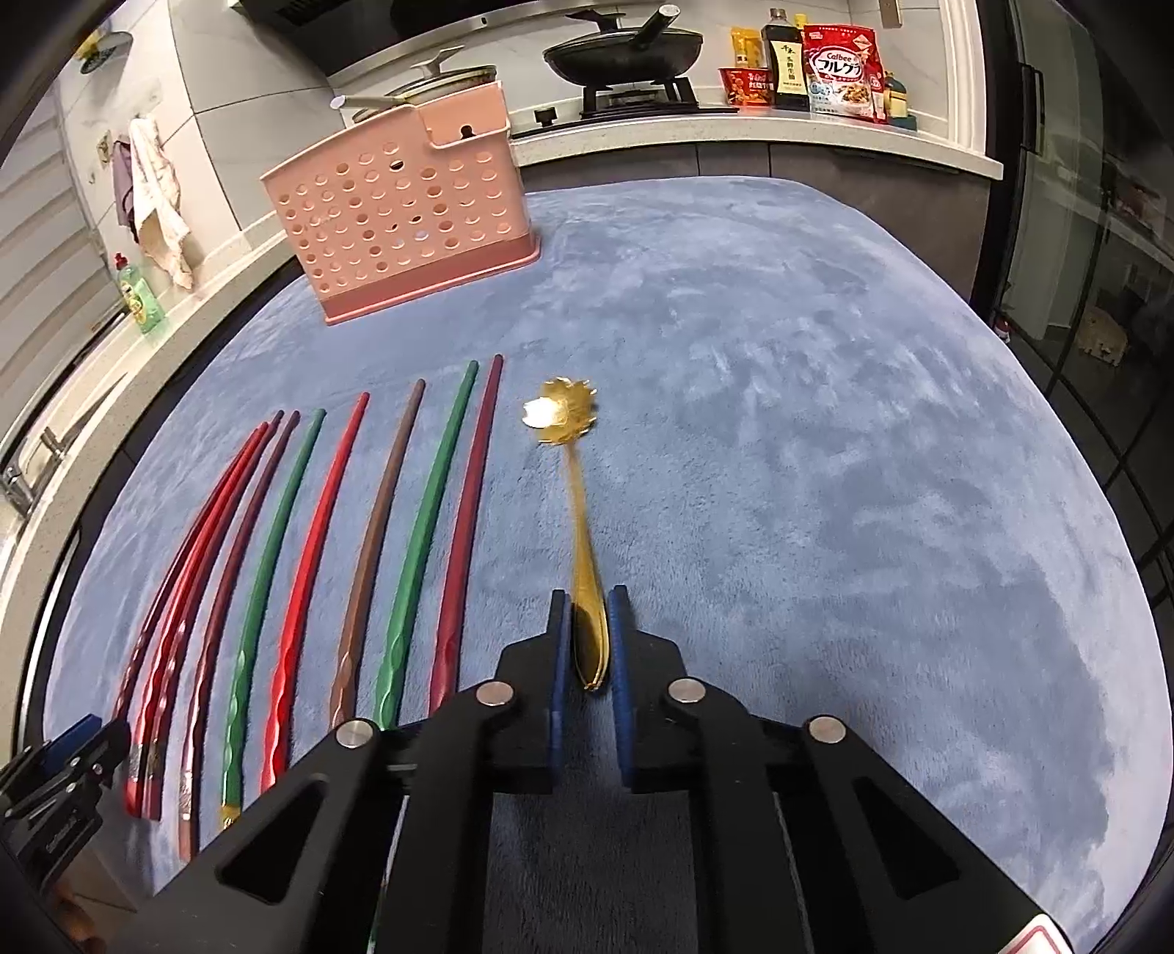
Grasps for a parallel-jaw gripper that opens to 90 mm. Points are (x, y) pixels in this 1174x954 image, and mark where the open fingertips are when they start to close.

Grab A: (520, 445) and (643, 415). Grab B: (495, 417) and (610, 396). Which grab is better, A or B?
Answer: B

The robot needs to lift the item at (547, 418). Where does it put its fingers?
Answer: [[484, 426], [621, 398]]

